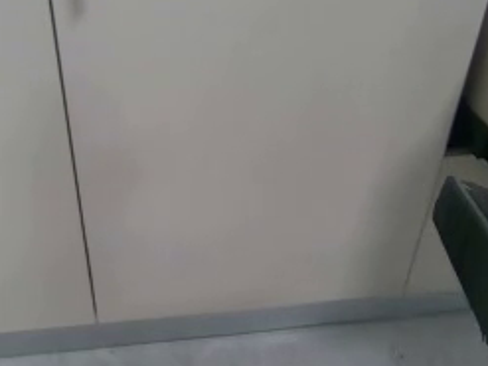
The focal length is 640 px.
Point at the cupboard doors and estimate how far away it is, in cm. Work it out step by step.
Pixel: (273, 66)
Endpoints: (70, 93), (457, 93)
Span in pixels = 457 − 70 = 387 px
Physical span ≈ 41.0 cm
Depth = focal length × physical span / span in pixels = 640 × 41.0 / 387 = 67.8 cm
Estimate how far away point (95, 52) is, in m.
0.61
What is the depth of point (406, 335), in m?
0.96
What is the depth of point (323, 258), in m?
0.83
